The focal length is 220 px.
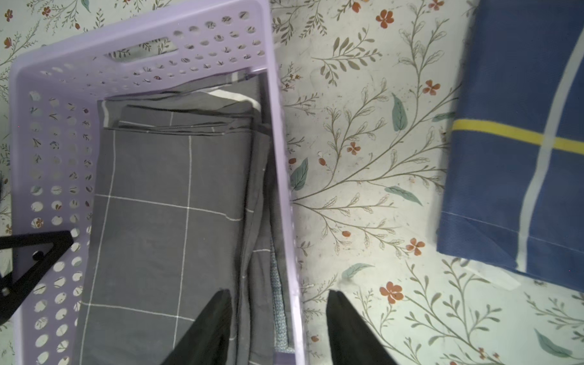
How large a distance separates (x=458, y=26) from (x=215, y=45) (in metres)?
0.23

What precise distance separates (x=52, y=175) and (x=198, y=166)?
0.463 feet

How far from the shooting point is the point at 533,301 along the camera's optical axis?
7.70 inches

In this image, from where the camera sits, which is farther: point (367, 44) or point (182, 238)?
point (367, 44)

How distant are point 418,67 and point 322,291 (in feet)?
0.74

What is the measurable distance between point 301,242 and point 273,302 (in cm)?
6.2

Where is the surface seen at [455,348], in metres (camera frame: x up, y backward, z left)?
(-0.139, -0.203, -0.146)

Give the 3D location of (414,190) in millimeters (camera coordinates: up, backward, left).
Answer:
(-7, -213, -116)

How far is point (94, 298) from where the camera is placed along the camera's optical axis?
0.20 meters

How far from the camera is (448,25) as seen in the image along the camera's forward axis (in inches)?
8.37

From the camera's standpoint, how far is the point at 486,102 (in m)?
0.19

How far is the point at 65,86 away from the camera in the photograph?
0.20 metres

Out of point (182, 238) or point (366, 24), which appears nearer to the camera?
point (182, 238)

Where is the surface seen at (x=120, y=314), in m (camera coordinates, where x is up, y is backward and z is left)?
(-0.118, -0.200, 0.164)

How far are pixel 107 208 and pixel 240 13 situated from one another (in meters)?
0.21

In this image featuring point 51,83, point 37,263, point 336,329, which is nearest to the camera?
point 336,329

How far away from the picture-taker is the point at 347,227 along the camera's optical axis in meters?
0.22

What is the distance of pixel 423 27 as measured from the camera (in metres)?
0.22

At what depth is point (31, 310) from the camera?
182 mm

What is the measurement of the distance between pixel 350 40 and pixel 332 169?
12.7cm

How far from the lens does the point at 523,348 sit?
7.70 inches

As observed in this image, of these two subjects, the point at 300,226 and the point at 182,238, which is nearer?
the point at 182,238

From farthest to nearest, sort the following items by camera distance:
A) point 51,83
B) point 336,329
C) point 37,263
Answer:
point 51,83
point 37,263
point 336,329
